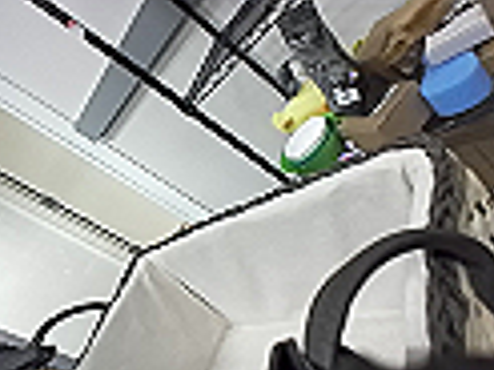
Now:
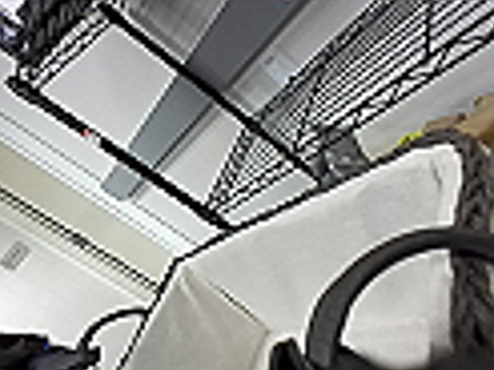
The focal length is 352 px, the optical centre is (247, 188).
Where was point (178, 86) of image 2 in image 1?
[154, 1]
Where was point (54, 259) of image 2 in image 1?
[23, 222]
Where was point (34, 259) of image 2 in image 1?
[2, 222]
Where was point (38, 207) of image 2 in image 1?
[5, 170]
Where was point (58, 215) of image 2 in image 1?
[27, 178]
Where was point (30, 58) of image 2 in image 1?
out of view
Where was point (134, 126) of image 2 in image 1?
hidden
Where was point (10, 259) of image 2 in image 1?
out of view
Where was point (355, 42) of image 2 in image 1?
out of view
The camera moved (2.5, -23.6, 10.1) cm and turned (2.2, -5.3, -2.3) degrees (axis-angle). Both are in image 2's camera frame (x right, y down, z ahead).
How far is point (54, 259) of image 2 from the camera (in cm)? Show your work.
Same point in image 1: (23, 222)
Lens distortion: small
Without the rotation = (23, 222) rotated by (-2.2, 5.3, 2.3) degrees = (64, 226)
Parallax in y = 226 - 259 = -33 px
Pixels from centre = 226 - 188 = 38 px
Depth = (focal length * move down - pixels from centre * move ahead) / parallax = (352 * (-23.6) - 38 * 10.1) / (-33) = (-8307.2 - 383.8) / (-33) = -8691 / (-33) = 263.4 cm
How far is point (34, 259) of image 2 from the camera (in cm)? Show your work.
Same point in image 1: (2, 222)
Lens distortion: small
Without the rotation = (2, 222) rotated by (-2.2, 5.3, 2.3) degrees = (45, 225)
Parallax in y = 225 - 259 = -34 px
Pixels from centre = 225 - 188 = 37 px
Depth = (focal length * move down - pixels from centre * move ahead) / parallax = (352 * (-23.6) - 37 * 10.1) / (-34) = (-8307.2 - 373.7) / (-34) = -8680.9 / (-34) = 255.3 cm
